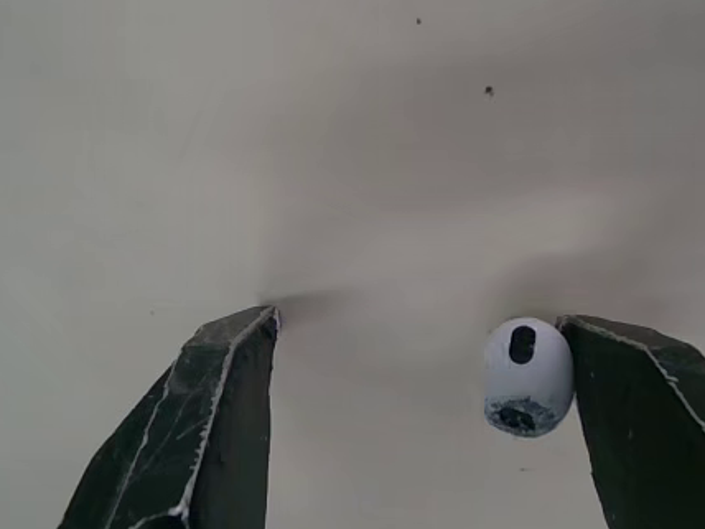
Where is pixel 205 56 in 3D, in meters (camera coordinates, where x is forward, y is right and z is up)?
(0.093, -0.021, 0.030)

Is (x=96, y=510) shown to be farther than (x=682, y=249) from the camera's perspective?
No

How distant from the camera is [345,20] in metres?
0.09

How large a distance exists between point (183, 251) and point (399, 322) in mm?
37

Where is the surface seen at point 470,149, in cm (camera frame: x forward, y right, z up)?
(9.5, 1.8, 1.7)

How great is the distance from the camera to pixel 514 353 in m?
0.10

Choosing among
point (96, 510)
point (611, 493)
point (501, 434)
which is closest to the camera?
point (96, 510)

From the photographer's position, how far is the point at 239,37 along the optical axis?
92mm

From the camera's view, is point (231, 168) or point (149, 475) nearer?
point (149, 475)

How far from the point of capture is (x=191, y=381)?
0.08 meters

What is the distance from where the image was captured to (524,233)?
99mm

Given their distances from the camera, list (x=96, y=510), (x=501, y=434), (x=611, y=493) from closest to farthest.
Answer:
1. (x=96, y=510)
2. (x=611, y=493)
3. (x=501, y=434)

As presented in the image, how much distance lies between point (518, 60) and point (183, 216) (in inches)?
2.19

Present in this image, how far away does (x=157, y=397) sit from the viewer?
0.242 feet

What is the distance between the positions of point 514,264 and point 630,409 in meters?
0.03

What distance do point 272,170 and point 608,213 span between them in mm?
52

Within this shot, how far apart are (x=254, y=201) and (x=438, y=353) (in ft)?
0.13

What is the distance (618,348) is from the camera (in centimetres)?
8.7

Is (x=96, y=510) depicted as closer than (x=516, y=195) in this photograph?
Yes

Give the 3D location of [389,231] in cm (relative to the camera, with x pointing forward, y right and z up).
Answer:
(10.1, 0.6, 0.5)

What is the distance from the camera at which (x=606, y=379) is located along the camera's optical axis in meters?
0.09

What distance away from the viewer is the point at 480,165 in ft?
0.32

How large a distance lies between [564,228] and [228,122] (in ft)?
0.17
